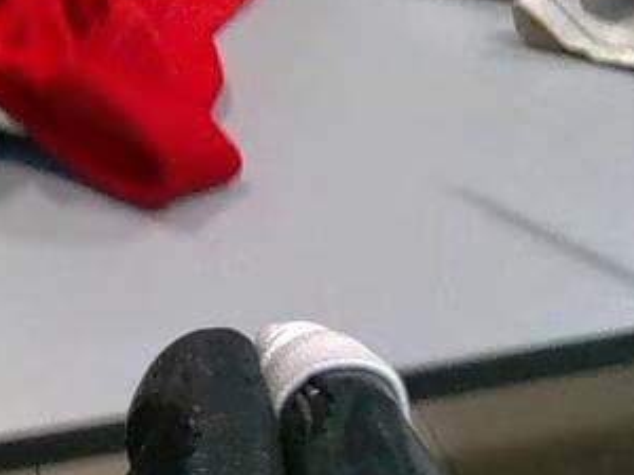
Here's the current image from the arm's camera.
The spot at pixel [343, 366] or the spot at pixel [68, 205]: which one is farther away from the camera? the spot at pixel [68, 205]
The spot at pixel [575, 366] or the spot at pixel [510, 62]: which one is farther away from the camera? the spot at pixel [510, 62]
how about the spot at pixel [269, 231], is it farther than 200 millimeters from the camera yes
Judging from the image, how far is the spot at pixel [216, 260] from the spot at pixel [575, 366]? 120 millimeters
